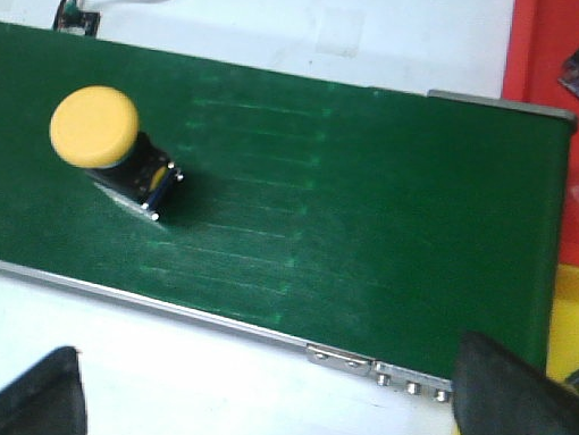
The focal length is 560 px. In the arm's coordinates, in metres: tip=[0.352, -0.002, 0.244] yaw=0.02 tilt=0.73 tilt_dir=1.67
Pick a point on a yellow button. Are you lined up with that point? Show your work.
Yellow button: pixel (93, 124)
Spot straight below the gripper: (305, 425)
Gap right in the image ≈ -0.082 m
Gap up in the image ≈ 0.118 m
Image right, in the arm's axes = (cos(yaw), sin(yaw)) = (cos(0.02), sin(0.02)) = (1.000, 0.020)
Image up, in the arm's axes = (-sin(yaw), cos(yaw)) = (-0.020, 1.000)
Move = gap right · image right + gap up · image up = -0.082 · (1.000, 0.020) + 0.118 · (-0.020, 1.000) = (-0.084, 0.116) m
Goal = tip + move = (0.352, -0.002) + (-0.084, 0.116) = (0.268, 0.114) m
Distance to move = √((-0.084)² + 0.116²) = 0.143 m
Lined up (within 0.02 m)? 0.143 ≥ 0.02, so no
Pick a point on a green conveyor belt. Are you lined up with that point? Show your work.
Green conveyor belt: pixel (374, 223)
Spot straight below the gripper: (305, 425)
Gap right in the image ≈ 0.042 m
Gap up in the image ≈ 0.096 m
Image right, in the arm's axes = (cos(yaw), sin(yaw)) = (cos(0.02), sin(0.02)) = (1.000, 0.020)
Image up, in the arm's axes = (-sin(yaw), cos(yaw)) = (-0.020, 1.000)
Move = gap right · image right + gap up · image up = 0.042 · (1.000, 0.020) + 0.096 · (-0.020, 1.000) = (0.040, 0.097) m
Goal = tip + move = (0.352, -0.002) + (0.040, 0.097) = (0.392, 0.095) m
Distance to move = √(0.040² + 0.097²) = 0.105 m
Lined up (within 0.02 m)? 0.105 ≥ 0.02, so no
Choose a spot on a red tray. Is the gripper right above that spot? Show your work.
Red tray: pixel (560, 7)
Spot straight below the gripper: (305, 425)
Gap right in the image ≈ 0.194 m
Gap up in the image ≈ 0.278 m
Image right, in the arm's axes = (cos(yaw), sin(yaw)) = (cos(0.02), sin(0.02)) = (1.000, 0.020)
Image up, in the arm's axes = (-sin(yaw), cos(yaw)) = (-0.020, 1.000)
Move = gap right · image right + gap up · image up = 0.194 · (1.000, 0.020) + 0.278 · (-0.020, 1.000) = (0.188, 0.282) m
Goal = tip + move = (0.352, -0.002) + (0.188, 0.282) = (0.540, 0.280) m
Distance to move = √(0.188² + 0.282²) = 0.339 m
Lined up (within 0.02 m)? 0.339 ≥ 0.02, so no
